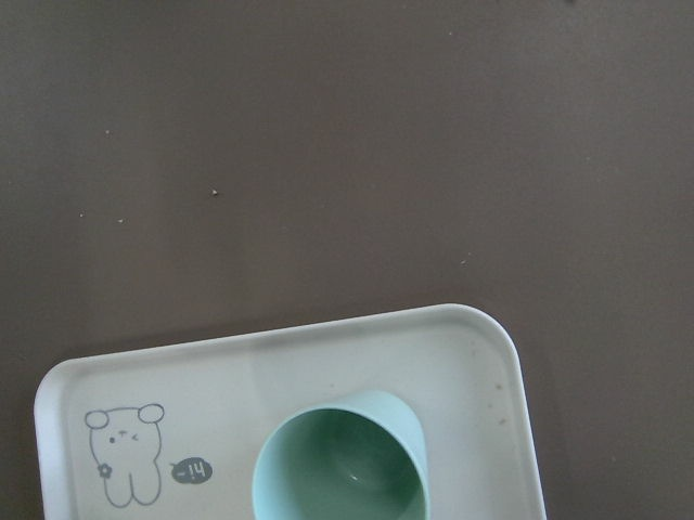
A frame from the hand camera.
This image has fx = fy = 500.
please estimate depth for the spot at pixel column 607, row 207 -> 26.3 centimeters
Can you measure the spot at pixel column 141, row 375 to the spot at pixel column 471, row 304? -> 21.2 centimeters
Depth check: which is nearer the camera, the spot at pixel column 141, row 375 or the spot at pixel column 596, row 107? -> The spot at pixel column 596, row 107
the depth at the spot at pixel column 180, row 303? -> 32.0 centimeters
